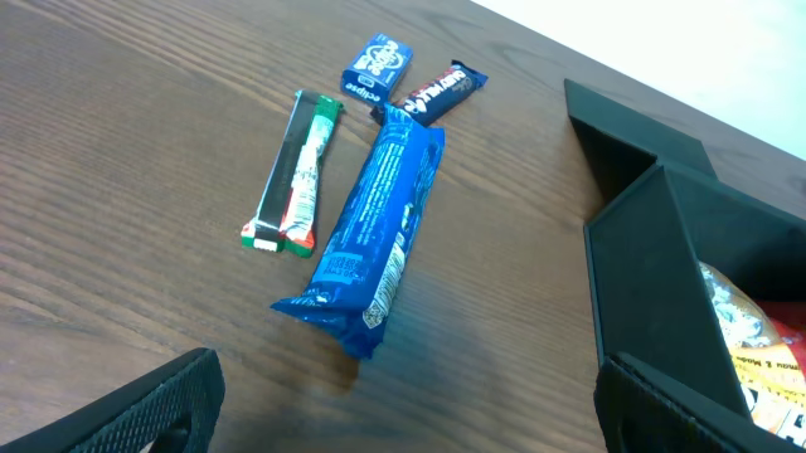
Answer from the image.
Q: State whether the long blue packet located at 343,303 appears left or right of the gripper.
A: left
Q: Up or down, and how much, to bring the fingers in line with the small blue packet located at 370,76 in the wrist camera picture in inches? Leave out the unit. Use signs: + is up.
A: 1.5
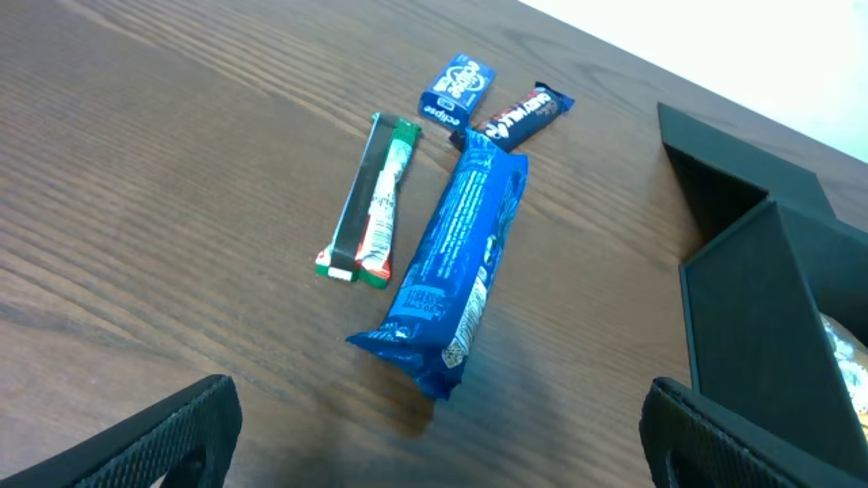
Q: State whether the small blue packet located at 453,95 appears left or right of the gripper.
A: right
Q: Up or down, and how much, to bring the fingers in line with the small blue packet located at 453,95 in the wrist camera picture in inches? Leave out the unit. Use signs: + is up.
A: 1.1
